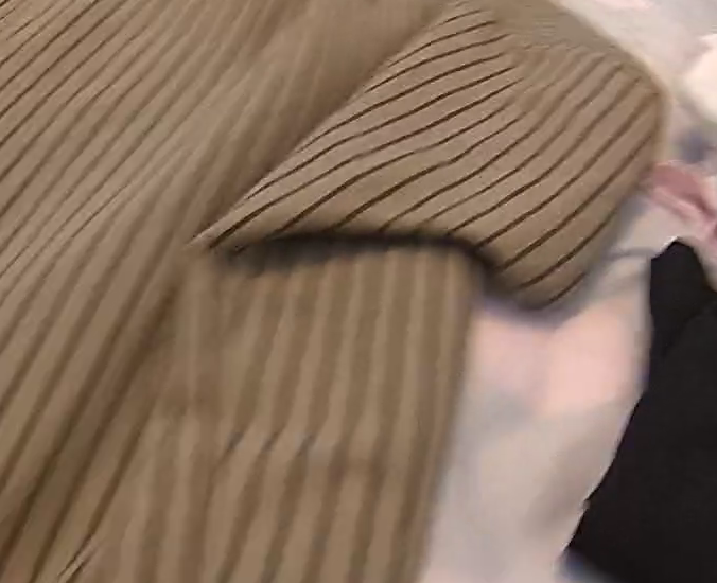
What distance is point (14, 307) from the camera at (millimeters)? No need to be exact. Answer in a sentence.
Point (14, 307) appears at a camera distance of 236 millimeters.

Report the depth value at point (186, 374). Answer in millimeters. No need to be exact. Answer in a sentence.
The depth at point (186, 374) is 231 millimeters.

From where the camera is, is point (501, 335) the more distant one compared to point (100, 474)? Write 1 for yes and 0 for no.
1

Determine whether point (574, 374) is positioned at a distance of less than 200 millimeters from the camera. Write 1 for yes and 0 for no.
0

